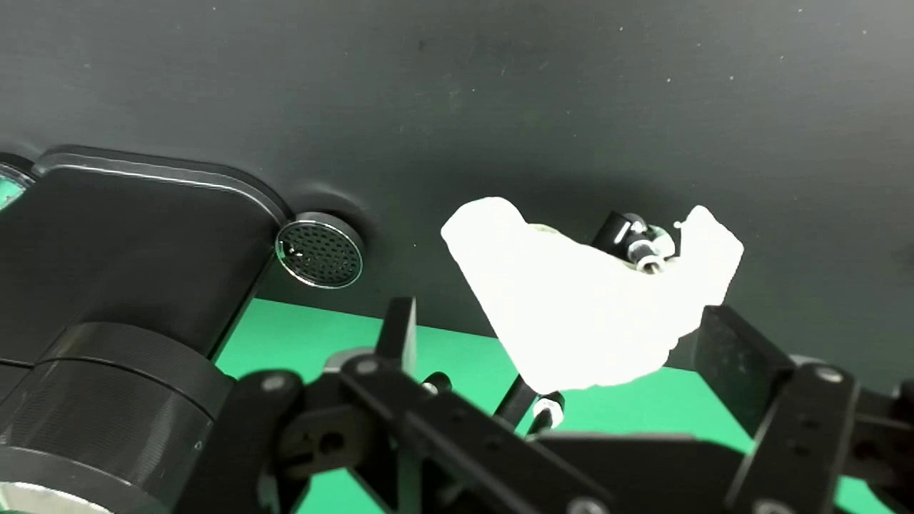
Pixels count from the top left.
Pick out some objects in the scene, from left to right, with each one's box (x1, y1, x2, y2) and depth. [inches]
black perforated disc: [276, 213, 363, 289], 20.9 in
white cloth: [441, 198, 743, 394], 12.5 in
black metal fitting: [591, 211, 672, 273], 12.8 in

